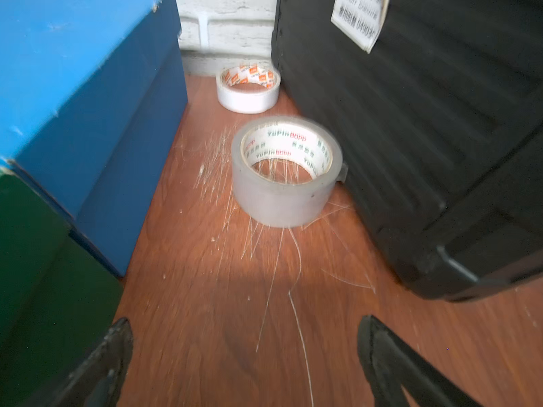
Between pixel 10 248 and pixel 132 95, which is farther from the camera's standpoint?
pixel 132 95

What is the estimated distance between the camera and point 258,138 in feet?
0.722

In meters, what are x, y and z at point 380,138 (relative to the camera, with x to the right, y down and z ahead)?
(0.077, -0.044, 0.173)

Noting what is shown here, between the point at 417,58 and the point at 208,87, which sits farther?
the point at 208,87

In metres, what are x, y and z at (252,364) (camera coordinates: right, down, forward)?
(-0.013, 0.095, 0.145)

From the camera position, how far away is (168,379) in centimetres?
13.5

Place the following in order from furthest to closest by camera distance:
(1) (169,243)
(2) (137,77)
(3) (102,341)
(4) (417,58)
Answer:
(1) (169,243), (2) (137,77), (4) (417,58), (3) (102,341)

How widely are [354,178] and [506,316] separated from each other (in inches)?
5.42

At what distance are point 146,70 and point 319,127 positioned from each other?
0.155m

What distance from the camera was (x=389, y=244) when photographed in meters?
0.179

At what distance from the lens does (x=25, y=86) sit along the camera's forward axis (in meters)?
0.100

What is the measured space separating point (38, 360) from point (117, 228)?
0.074 metres

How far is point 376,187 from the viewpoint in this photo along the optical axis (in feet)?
0.604

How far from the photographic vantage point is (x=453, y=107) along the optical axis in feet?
0.401

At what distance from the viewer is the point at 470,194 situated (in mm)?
121

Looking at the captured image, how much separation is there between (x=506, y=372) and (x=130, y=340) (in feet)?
0.726

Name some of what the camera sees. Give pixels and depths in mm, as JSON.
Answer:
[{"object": "blue shoebox", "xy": [38, 89], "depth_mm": 100}]

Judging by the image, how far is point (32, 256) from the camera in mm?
85
